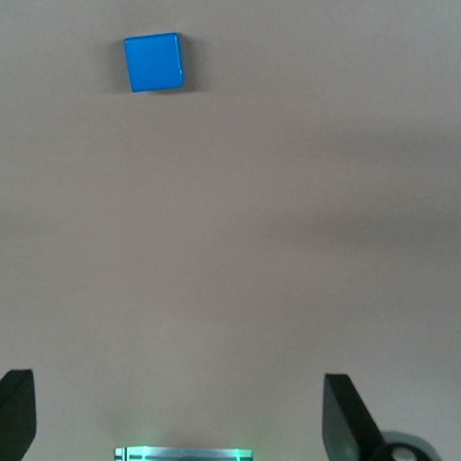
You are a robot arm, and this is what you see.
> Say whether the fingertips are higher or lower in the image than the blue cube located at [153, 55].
Lower
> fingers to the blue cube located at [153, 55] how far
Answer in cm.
About 35.9 cm
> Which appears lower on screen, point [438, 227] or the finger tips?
The finger tips
